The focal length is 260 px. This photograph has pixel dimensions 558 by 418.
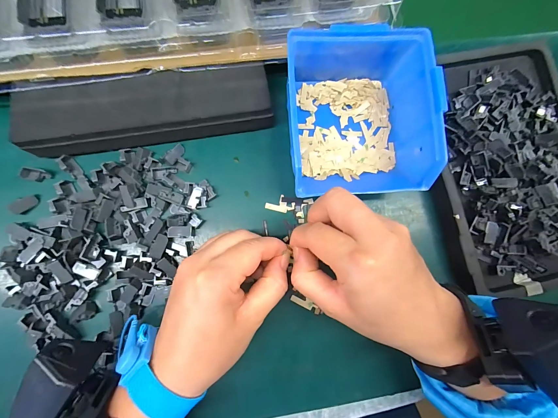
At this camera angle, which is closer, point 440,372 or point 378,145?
point 440,372

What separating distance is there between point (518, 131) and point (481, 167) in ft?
0.213

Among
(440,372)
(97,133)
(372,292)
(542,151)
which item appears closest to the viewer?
(372,292)

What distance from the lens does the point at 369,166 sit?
0.260 m

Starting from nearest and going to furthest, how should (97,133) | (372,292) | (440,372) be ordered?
(372,292), (440,372), (97,133)

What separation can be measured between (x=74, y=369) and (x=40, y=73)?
0.231 m

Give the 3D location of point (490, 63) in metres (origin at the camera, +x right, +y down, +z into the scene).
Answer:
(0.222, -0.153, 0.273)

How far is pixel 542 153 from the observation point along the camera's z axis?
0.257 m

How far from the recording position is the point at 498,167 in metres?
0.240

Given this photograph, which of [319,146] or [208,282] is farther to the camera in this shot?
[319,146]

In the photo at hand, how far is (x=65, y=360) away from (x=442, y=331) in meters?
0.226

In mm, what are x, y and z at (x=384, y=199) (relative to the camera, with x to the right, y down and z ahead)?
(108, -10, 265)

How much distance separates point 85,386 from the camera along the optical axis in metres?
0.157

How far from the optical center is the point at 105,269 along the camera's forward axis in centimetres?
23.4

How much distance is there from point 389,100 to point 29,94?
0.332 meters

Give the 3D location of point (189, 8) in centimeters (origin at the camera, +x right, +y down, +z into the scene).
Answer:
(-7.5, -16.7, 21.6)

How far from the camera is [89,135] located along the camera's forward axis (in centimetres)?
22.2

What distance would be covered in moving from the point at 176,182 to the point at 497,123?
0.322 m

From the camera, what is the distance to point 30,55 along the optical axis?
0.676 ft

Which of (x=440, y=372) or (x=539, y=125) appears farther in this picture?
(x=539, y=125)

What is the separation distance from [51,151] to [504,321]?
14.34 inches

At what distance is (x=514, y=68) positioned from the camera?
0.876 feet

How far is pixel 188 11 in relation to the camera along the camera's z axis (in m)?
0.216
